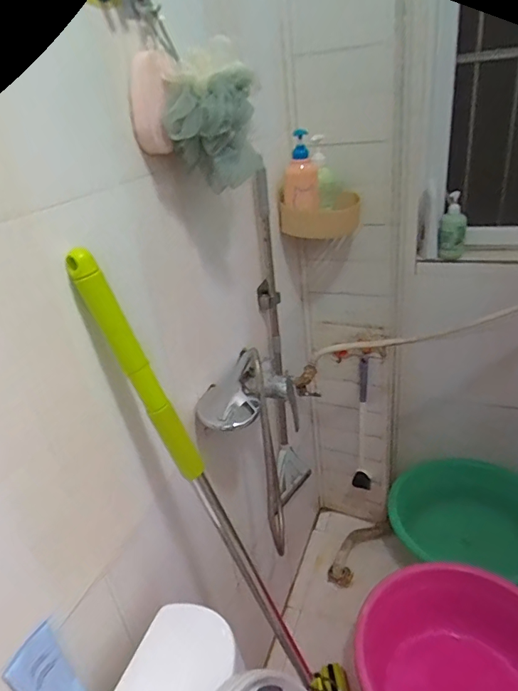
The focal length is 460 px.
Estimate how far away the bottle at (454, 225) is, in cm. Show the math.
Edge pixels: (458, 190), (448, 261)
True size ≈ 20.3 cm
Size in the image = √((458 - 448)² + (261 - 190)²) = 72 px
Depth = focal length × true size / size in the image = 460 × 20.3 / 72 = 129.7 cm
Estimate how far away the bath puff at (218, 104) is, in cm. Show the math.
Edge pixels: (214, 38), (227, 190)
True size ≈ 20.7 cm
Size in the image = √((227 - 214)² + (190 - 38)²) = 153 px
Depth = focal length × true size / size in the image = 460 × 20.7 / 153 = 62.2 cm
